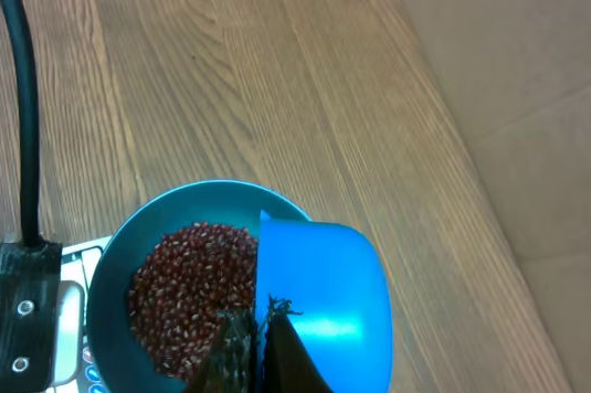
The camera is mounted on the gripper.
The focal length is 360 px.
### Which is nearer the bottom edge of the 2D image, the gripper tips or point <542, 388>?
Point <542, 388>.

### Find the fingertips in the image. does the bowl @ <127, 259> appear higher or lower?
Higher.

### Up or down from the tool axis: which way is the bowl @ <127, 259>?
Down.

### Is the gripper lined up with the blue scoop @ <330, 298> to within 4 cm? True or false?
True.

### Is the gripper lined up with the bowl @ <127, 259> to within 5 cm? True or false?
False.

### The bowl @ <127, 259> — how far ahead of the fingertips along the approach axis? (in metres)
0.143 m.

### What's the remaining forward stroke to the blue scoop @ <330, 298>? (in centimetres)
0.7 cm.

